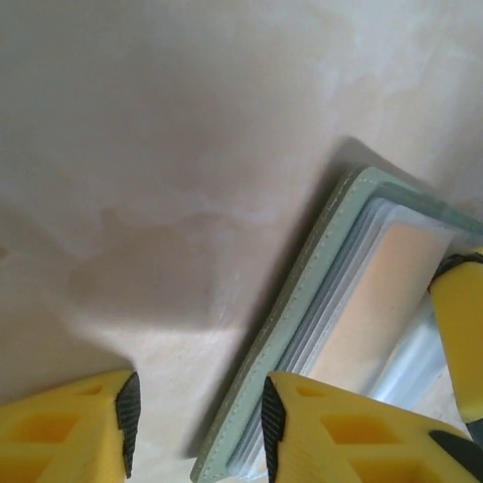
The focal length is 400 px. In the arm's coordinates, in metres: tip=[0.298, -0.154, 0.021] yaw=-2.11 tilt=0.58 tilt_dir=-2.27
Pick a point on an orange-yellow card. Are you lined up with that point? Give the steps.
Orange-yellow card: at (378, 303)
Going straight down, the gripper lands at: (181, 366)
Gap right in the image ≈ 0.067 m
Gap up in the image ≈ -0.002 m
Image right, in the arm's axes = (cos(yaw), sin(yaw)) = (cos(-2.11), sin(-2.11)) = (-0.513, -0.858)
Image up, in the arm's axes = (-sin(yaw), cos(yaw)) = (0.858, -0.513)
Move = gap right × image right + gap up × image up = 0.067 × (-0.513, -0.858) + (-0.002) × (0.858, -0.513) = (-0.036, -0.056) m
Target = tip + move = (0.298, -0.154) + (-0.036, -0.056) = (0.262, -0.210) m
Length of the move = √((-0.036)² + (-0.056)²) = 0.067 m
Lined up (within 0.02 m)? 0.067 ≥ 0.02, so no
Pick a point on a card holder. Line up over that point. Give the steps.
Card holder: at (283, 337)
Going straight down, the gripper lands at: (181, 366)
Gap right in the image ≈ 0.028 m
Gap up in the image ≈ 0.002 m
Image right, in the arm's axes = (cos(yaw), sin(yaw)) = (cos(-2.11), sin(-2.11)) = (-0.513, -0.858)
Image up, in the arm's axes = (-sin(yaw), cos(yaw)) = (0.858, -0.513)
Move = gap right × image right + gap up × image up = 0.028 × (-0.513, -0.858) + 0.002 × (0.858, -0.513) = (-0.013, -0.025) m
Target = tip + move = (0.298, -0.154) + (-0.013, -0.025) = (0.285, -0.179) m
Length of the move = √((-0.013)² + (-0.025)²) = 0.028 m
Lined up to begin with (within 0.02 m)? 0.028 ≥ 0.02, so no
